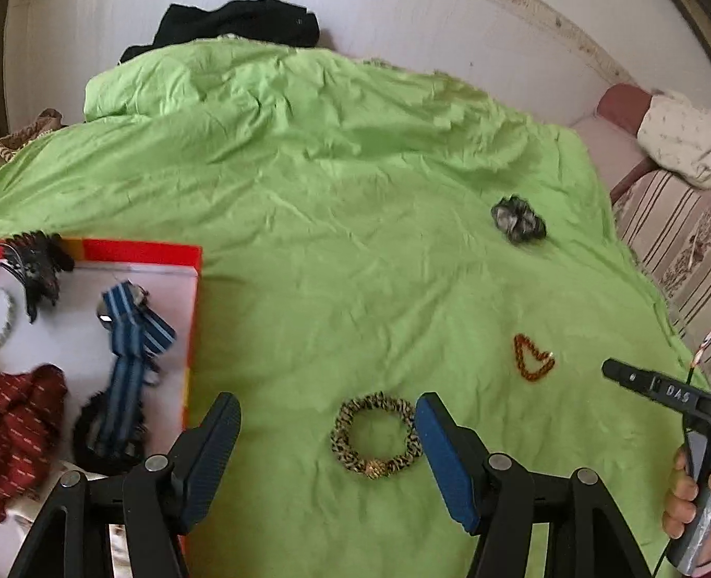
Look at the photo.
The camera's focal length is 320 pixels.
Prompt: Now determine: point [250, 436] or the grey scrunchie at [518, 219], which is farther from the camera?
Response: the grey scrunchie at [518, 219]

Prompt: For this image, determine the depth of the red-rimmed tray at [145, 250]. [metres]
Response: 0.215m

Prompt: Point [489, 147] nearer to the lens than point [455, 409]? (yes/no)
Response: no

